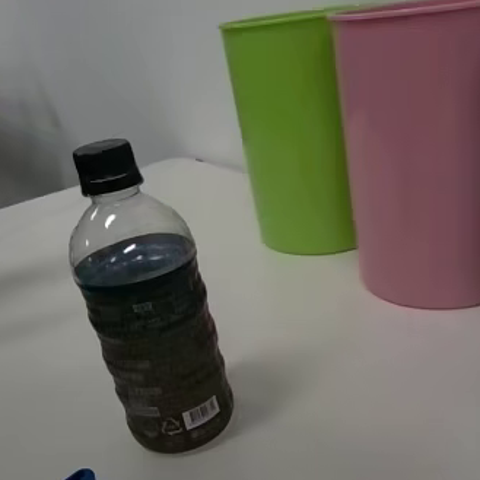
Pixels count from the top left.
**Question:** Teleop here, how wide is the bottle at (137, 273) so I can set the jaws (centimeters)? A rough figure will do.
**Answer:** Best guess: 6 cm.

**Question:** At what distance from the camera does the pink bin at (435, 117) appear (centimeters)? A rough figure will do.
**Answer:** About 39 cm.

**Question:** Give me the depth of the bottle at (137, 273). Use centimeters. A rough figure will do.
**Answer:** Estimated at 29 cm.

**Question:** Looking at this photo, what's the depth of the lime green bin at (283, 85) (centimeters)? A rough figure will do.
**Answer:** The camera is 51 cm from the lime green bin at (283, 85).

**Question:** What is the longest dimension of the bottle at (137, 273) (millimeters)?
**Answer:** I make the bottle at (137, 273) about 182 mm.

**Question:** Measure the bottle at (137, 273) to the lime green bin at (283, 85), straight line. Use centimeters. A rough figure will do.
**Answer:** ~29 cm

